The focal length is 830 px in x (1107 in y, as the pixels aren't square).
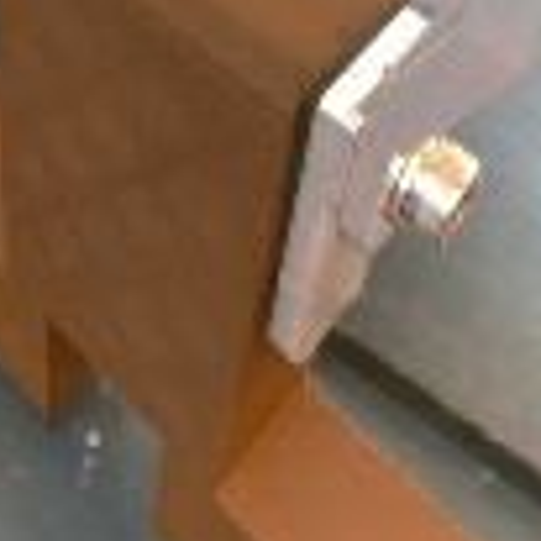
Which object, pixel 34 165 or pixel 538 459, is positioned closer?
pixel 34 165

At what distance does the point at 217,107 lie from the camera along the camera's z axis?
0.12 metres

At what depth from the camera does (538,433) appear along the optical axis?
0.21m

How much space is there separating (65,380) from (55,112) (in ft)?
0.23

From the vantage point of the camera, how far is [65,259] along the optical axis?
165 mm

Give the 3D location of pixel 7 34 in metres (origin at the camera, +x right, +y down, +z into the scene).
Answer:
(-0.048, -0.033, 0.147)

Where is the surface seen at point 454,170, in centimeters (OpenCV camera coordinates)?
(2.4, -1.0, 11.6)

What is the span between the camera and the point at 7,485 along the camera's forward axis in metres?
0.19

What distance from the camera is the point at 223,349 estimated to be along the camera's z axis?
144 mm

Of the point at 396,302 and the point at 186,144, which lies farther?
the point at 396,302

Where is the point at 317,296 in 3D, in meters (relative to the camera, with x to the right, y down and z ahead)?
(0.007, 0.003, 0.134)

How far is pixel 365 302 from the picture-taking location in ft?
0.74

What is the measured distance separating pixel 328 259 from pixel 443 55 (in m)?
0.03

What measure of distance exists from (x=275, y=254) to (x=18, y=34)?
0.06 m

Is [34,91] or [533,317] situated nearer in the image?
[34,91]

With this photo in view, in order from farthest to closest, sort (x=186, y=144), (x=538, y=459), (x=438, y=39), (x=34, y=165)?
(x=538, y=459), (x=34, y=165), (x=186, y=144), (x=438, y=39)

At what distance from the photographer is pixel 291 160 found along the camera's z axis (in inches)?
4.69

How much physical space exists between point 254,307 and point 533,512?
0.373ft

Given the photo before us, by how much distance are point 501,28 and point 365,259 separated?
43 millimetres

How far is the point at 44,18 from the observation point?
5.44 inches

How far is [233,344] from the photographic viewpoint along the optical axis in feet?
0.47

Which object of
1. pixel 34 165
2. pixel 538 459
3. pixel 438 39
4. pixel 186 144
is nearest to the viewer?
pixel 438 39

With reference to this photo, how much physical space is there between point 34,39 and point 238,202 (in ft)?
0.15
